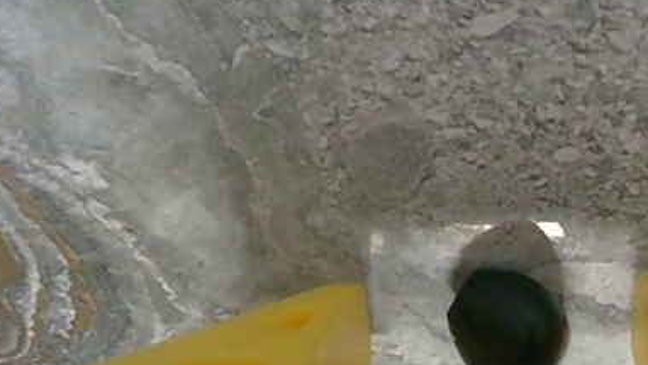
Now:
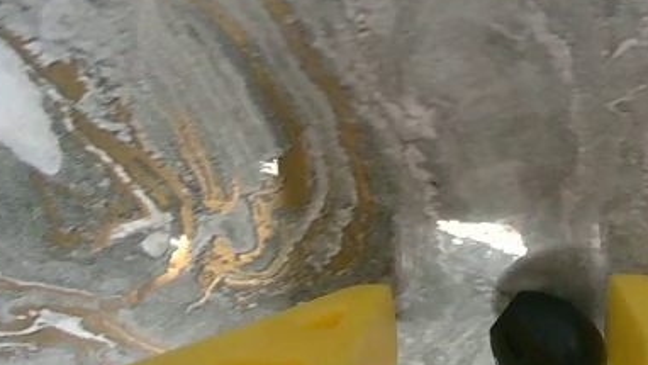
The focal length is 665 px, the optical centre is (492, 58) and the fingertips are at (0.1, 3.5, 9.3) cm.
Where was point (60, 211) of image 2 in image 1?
out of view
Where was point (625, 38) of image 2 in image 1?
[235, 46]
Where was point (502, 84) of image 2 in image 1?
[144, 120]
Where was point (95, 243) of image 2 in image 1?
out of view
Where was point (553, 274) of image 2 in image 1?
[283, 288]
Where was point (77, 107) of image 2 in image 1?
out of view
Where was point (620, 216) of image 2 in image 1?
[317, 218]
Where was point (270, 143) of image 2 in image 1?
out of view
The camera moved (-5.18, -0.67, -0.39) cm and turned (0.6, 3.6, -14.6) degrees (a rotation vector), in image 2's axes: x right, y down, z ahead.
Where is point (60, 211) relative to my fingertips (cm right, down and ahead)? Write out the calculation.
Same point in image 1: out of view, so can't triangulate
Estimated depth ≈ 9.2 cm
Right of the camera = (x − centre x) × depth ÷ focal length = (60 − 492) × 9.2 ÷ 665 = -6.0 cm
Down from the camera = (y − centre y) × depth ÷ focal length = (211 − 58) × 9.2 ÷ 665 = 2.1 cm
Offset = (right, down, depth) − fingertips = (-6.0, 2.1, 9.2) − (0.1, 3.5, 9.3) = (-6.1, -1.4, -0.1) cm
Between the fingers? no
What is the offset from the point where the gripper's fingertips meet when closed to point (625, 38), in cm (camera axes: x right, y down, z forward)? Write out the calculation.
Same point in image 1: (235, 46)
Lens distortion: small
Without the rotation = (235, 46) rotated by (-0.6, -3.6, 14.6) degrees = (197, -19)
Shift in x = 197 − 625 = -428 px
Pixels from centre = 197 − 492 = -295 px
Depth = (focal length × move right − pixels from centre × move ahead) ÷ shift = (665 × (-5.18) − (-295) × (-0.39)) ÷ (-428) = (-3444.7 − 115.05) ÷ (-428) = -3559.75 ÷ (-428) = 8.3 cm
Right of the camera = (x − centre x) × depth ÷ focal length = (625 − 492) × 8.3 ÷ 665 = 1.7 cm
Down from the camera = (y − centre y) × depth ÷ focal length = (38 − 58) × 8.3 ÷ 665 = -0.2 cm
Offset = (right, down, depth) − fingertips = (1.7, -0.2, 8.3) − (0.1, 3.5, 9.3) = (1.6, -3.7, -1.0) cm
Between the fingers? no
